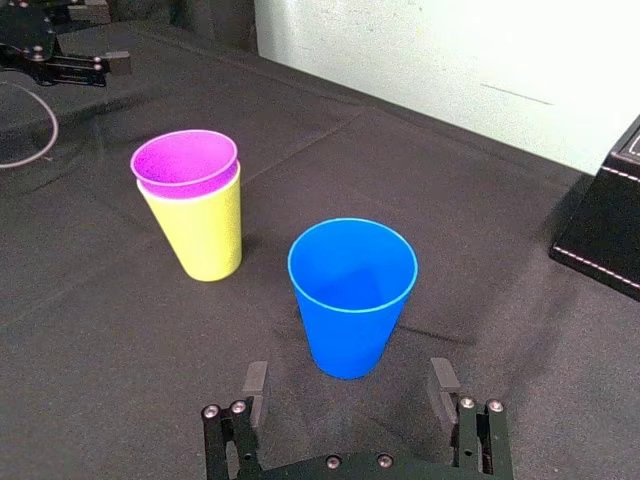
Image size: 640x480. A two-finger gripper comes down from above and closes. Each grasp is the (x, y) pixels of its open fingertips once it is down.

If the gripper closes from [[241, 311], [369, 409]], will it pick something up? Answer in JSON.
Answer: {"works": false, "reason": "slips"}

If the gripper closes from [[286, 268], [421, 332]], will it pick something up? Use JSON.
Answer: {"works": true}

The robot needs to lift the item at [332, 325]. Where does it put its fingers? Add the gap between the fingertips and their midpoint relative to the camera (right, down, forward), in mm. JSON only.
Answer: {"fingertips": [[271, 289], [427, 305]], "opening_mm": 85, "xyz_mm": [14, 28, 214]}

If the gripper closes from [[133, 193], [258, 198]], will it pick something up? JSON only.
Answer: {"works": true}

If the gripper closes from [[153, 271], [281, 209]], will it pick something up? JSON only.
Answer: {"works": false, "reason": "slips"}

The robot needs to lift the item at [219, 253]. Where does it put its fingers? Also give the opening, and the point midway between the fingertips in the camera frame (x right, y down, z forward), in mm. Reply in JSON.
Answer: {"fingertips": [[128, 208], [257, 180]], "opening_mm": 84, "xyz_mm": [-85, -35, 261]}

